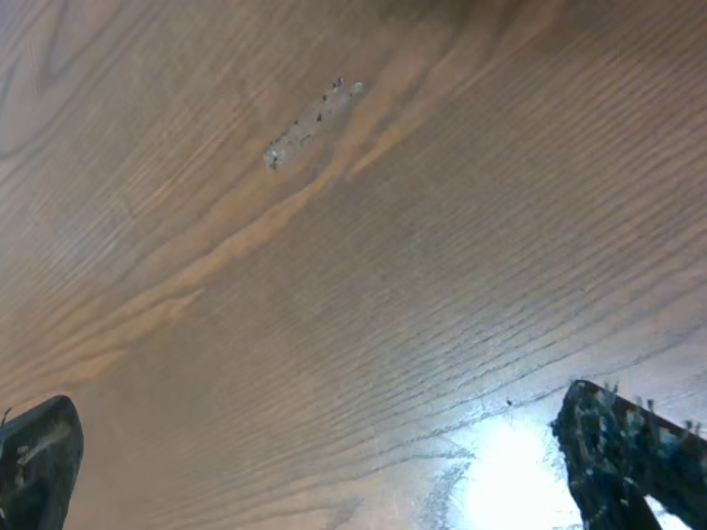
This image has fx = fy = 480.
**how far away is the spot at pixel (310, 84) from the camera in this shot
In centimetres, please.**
The spot at pixel (310, 84) sits about 30.2 centimetres away.

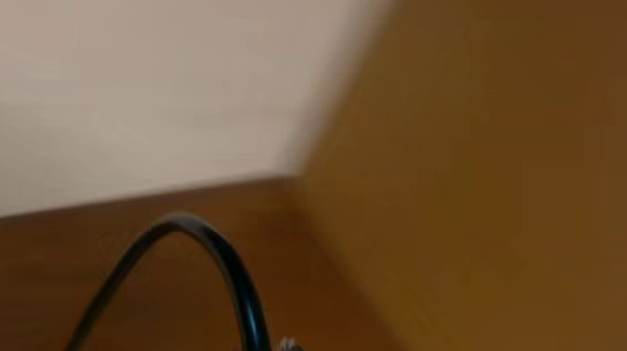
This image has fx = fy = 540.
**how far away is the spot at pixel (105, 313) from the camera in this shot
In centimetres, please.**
The spot at pixel (105, 313) sits about 52.6 centimetres away.

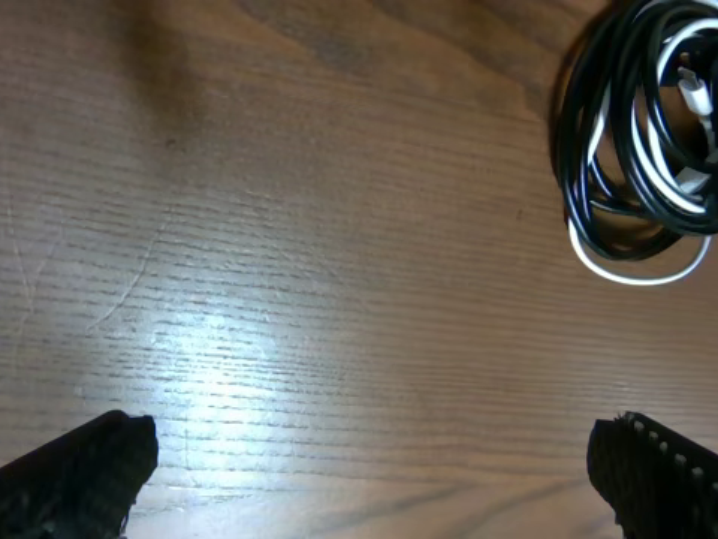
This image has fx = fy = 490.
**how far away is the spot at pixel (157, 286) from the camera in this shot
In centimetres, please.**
The spot at pixel (157, 286) sits about 17.2 centimetres away.

